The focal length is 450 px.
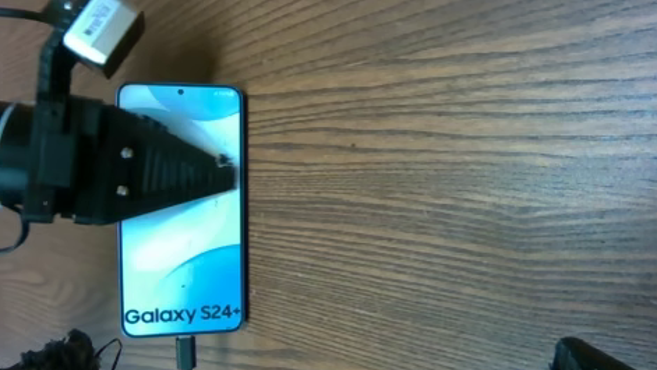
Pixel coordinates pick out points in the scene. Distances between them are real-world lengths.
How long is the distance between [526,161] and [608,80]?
0.140 ft

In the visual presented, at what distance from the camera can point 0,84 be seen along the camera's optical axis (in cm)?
55.5

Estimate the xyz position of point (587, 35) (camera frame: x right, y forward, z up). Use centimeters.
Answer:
(10.2, 17.7, 5.9)

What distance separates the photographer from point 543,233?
0.616 feet

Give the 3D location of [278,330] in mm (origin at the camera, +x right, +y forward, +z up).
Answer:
(-31, 281, -91)

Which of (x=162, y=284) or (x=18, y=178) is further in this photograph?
(x=162, y=284)

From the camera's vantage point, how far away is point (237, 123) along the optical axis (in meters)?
0.289

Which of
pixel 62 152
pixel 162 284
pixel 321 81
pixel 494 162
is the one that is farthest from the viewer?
pixel 162 284

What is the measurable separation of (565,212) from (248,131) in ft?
0.623

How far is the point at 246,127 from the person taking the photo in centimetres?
29.4

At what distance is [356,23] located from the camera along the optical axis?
0.792 feet

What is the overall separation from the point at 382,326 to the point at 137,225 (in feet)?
0.536

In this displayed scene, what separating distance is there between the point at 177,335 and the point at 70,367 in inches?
8.91

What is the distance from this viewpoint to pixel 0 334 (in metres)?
0.581

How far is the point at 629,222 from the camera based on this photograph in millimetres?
169

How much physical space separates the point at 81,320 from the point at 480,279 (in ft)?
1.319

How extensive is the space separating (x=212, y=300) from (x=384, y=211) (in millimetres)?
133

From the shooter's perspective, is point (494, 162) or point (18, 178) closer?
point (494, 162)

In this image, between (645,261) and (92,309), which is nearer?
(645,261)

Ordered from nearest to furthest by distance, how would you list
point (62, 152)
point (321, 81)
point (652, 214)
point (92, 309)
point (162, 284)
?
point (652, 214), point (62, 152), point (321, 81), point (162, 284), point (92, 309)

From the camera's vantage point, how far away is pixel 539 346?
0.190 metres

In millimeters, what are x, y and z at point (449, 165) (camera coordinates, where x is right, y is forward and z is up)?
(57, 212, 9)

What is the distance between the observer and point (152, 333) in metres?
0.287
